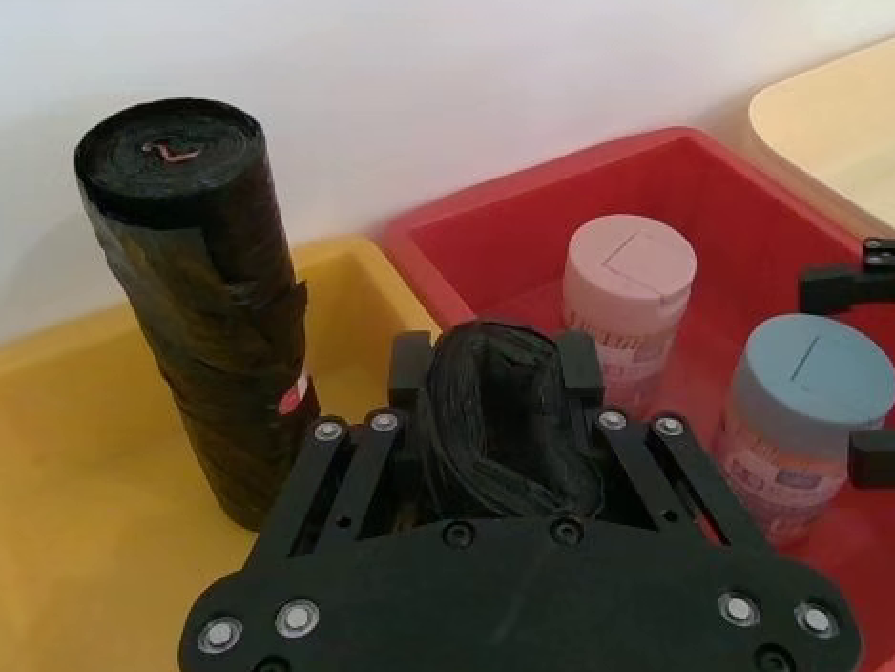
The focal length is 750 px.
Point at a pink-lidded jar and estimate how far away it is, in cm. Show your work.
Location: (632, 270)
Edges: (564, 290), (676, 328)
Size in the image = sqrt((676 - 564)**2 + (328 - 290)**2) = 118 px
True size ~ 4.7 cm
Distance = focal length * true size / size in the image = 750 * 4.7 / 118 = 29.9 cm
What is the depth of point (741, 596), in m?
0.10
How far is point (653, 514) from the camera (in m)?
0.13
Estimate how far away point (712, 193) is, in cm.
39.2
